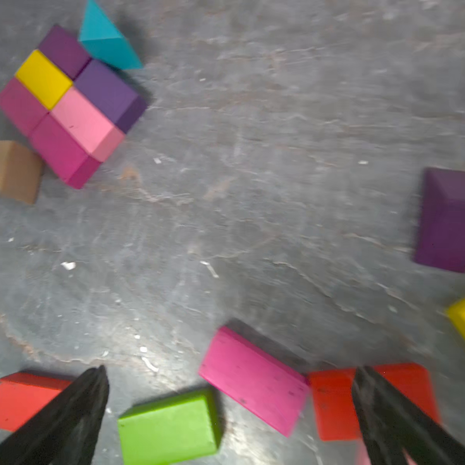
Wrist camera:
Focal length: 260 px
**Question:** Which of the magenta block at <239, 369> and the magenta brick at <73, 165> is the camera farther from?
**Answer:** magenta brick

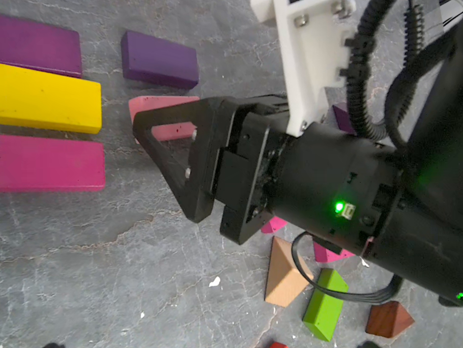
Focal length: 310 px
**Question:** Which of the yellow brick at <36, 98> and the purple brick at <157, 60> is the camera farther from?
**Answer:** purple brick

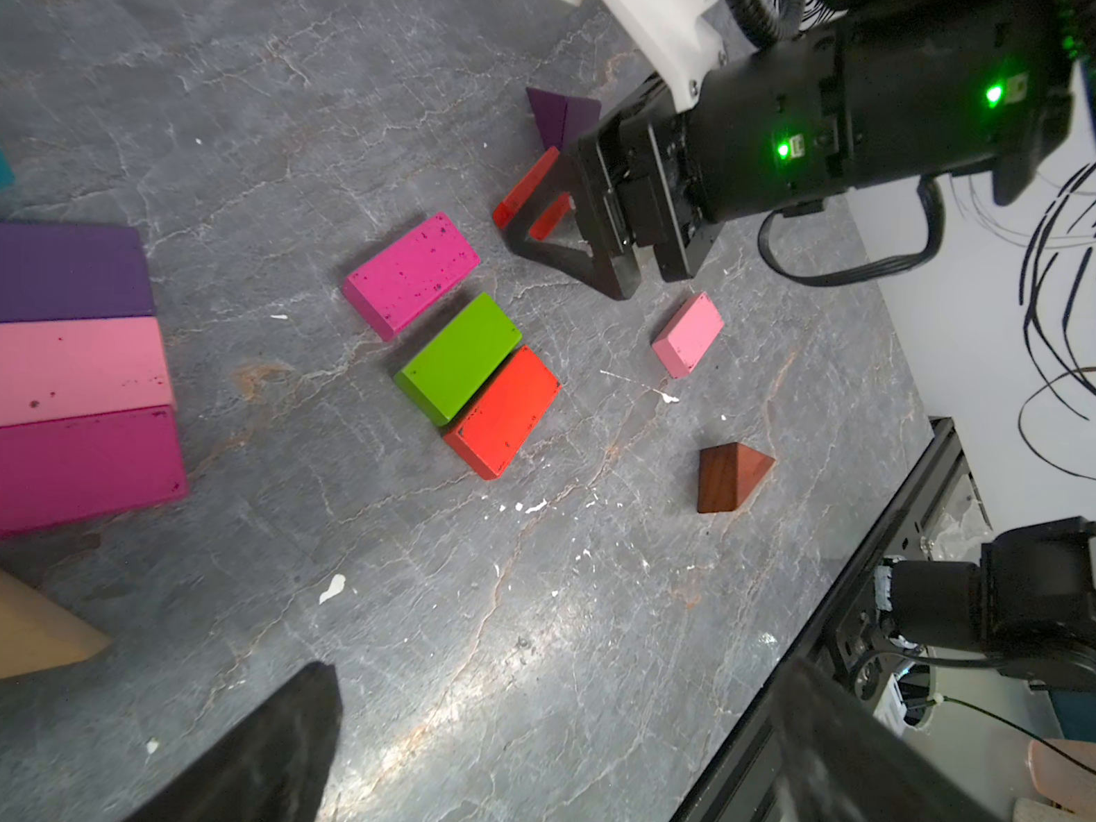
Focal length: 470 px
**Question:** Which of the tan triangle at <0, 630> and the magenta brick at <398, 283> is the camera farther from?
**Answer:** magenta brick

